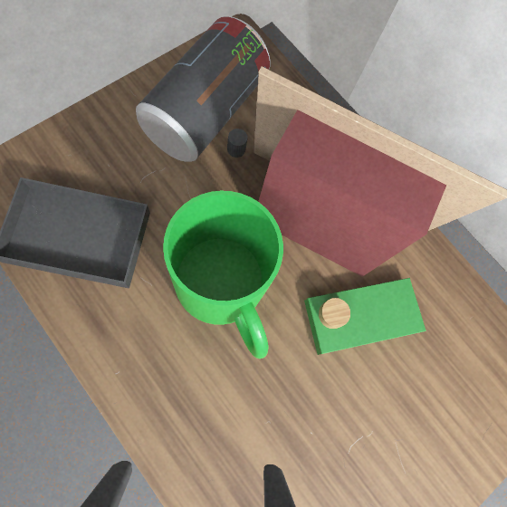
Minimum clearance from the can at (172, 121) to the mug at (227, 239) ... 7 cm
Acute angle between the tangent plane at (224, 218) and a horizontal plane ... 90 degrees
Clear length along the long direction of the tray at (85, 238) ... 11 cm
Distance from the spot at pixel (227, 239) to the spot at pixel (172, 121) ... 11 cm
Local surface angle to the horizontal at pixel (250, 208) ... 90 degrees
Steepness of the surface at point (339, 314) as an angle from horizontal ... 0 degrees
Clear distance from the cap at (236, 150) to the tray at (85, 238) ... 9 cm
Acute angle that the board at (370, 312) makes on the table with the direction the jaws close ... 13 degrees
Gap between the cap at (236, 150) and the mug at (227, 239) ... 8 cm
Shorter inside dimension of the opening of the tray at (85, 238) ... 7 cm
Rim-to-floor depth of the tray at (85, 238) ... 2 cm
